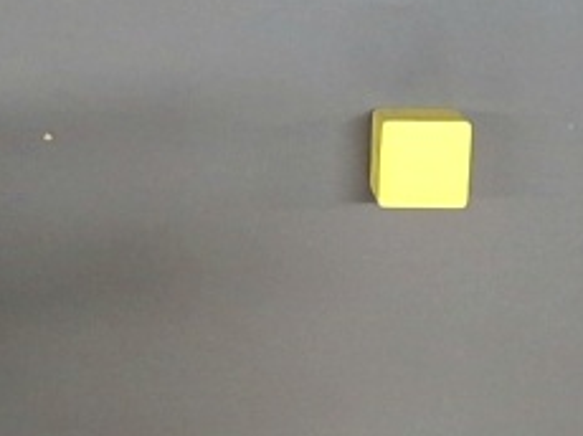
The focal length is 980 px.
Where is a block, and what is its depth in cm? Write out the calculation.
Location: (419, 158)
Edge pixels: (368, 158), (472, 158)
Span in pixels = 472 - 368 = 104 px
Physical span: about 5.8 cm
Depth = focal length * physical span / span in pixels = 980 * 5.8 / 104 = 54.7 cm
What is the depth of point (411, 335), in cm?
60.9
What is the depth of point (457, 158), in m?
0.546
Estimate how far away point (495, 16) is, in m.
0.575
